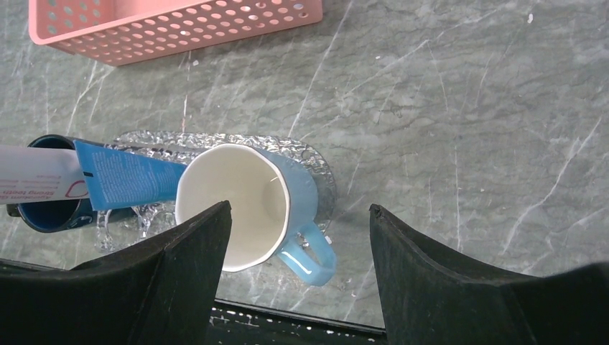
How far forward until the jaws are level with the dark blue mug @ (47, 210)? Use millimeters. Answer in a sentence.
The approach depth from the fingertips to the dark blue mug @ (47, 210) is about 84 millimeters.
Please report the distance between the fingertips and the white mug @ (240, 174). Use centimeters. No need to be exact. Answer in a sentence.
The straight-line distance between the gripper tips and the white mug @ (240, 174) is 12 centimeters.
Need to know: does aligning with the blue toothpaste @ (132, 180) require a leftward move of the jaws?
Yes.
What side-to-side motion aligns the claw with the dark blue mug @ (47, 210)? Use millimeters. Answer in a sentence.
The TCP must translate sideways to align with the dark blue mug @ (47, 210), by 255 millimeters to the left.
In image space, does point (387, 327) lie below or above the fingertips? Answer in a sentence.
In the photo, point (387, 327) is below the fingertips.
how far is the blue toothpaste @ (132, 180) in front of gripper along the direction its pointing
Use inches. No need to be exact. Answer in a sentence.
Measured along the approach axis, the fingertips are short of the blue toothpaste @ (132, 180) by 2 inches.
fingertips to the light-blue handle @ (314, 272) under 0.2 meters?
Yes.
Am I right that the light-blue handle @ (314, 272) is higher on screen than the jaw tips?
No.
